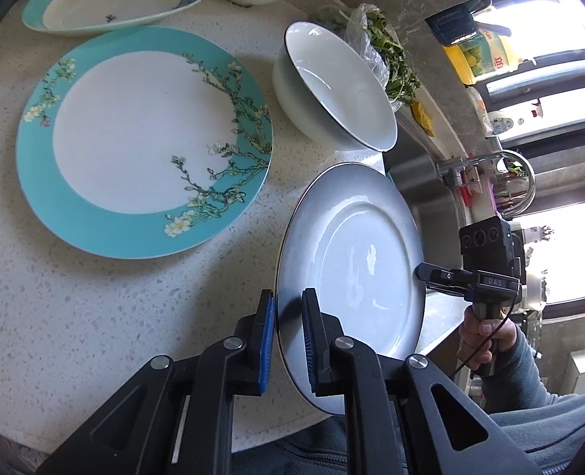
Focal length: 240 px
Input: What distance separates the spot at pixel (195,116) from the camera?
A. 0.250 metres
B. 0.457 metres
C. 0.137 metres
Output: C
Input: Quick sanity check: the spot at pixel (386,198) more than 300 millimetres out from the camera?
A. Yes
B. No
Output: B
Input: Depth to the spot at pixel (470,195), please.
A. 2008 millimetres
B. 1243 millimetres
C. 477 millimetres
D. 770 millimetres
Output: D
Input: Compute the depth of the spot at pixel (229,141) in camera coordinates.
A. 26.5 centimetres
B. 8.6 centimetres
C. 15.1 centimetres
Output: C
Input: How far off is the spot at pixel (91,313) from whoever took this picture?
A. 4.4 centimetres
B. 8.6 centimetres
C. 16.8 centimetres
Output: B
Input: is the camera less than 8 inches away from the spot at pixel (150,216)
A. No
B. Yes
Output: B
